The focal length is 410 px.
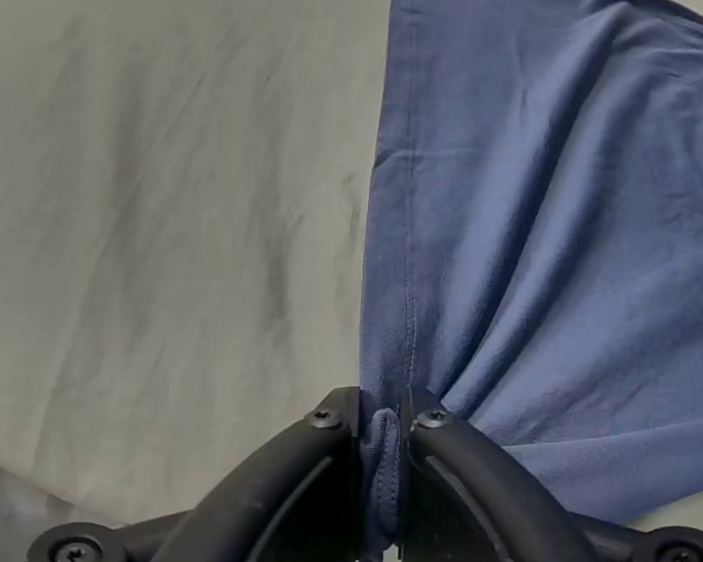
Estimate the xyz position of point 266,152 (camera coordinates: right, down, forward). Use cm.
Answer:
(-4.5, -6.6, 20.3)

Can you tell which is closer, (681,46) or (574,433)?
(574,433)

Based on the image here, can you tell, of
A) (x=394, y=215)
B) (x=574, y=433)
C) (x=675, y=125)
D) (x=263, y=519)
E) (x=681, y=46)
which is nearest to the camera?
(x=263, y=519)

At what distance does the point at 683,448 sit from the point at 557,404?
0.235 ft

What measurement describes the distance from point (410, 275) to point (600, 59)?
24.2 centimetres

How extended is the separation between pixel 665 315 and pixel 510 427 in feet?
0.340

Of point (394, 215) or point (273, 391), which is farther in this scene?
point (394, 215)

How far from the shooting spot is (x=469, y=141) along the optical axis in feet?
0.687

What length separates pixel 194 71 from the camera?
0.744ft

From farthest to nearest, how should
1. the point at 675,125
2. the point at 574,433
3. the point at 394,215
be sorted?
the point at 675,125
the point at 394,215
the point at 574,433

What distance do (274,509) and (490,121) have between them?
0.221 meters

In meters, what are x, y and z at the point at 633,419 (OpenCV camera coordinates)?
(0.122, 0.067, 0.149)

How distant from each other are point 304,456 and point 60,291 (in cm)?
16.2

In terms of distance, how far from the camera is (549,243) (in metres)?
0.183

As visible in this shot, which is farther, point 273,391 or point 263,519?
point 273,391

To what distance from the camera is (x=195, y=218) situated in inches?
7.40

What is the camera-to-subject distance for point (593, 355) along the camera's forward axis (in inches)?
6.29

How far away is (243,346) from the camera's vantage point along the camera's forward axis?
0.550 feet

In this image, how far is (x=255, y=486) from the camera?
7.1 cm

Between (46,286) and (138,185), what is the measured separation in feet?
0.237

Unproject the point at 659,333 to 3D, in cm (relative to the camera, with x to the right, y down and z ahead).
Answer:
(14.8, 3.2, 16.3)

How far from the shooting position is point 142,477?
0.480 feet

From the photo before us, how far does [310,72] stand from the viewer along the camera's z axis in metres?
0.226
